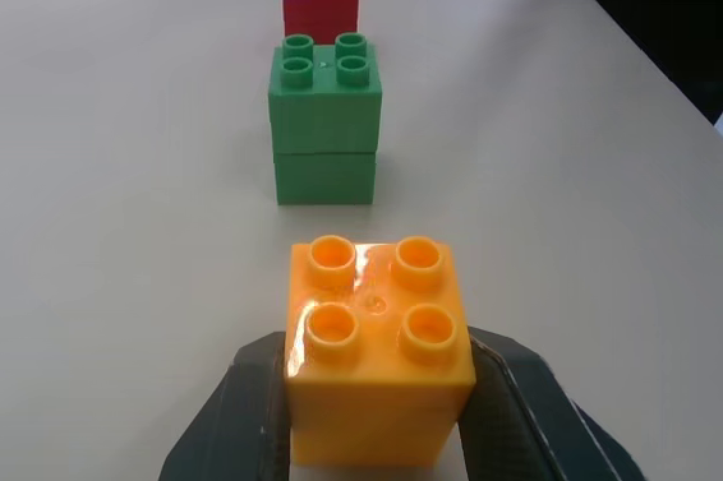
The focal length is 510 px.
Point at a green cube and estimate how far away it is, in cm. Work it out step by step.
Position in the image: (323, 86)
Edge pixels: (268, 94), (381, 92)
Size in pixels = sqrt((381 - 268)**2 + (94 - 92)**2) = 113 px
True size ~ 2.9 cm
Depth = focal length * true size / size in pixels = 510 * 2.9 / 113 = 13.1 cm
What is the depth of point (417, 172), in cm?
16.1
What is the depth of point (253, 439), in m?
0.064
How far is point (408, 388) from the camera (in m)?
0.079
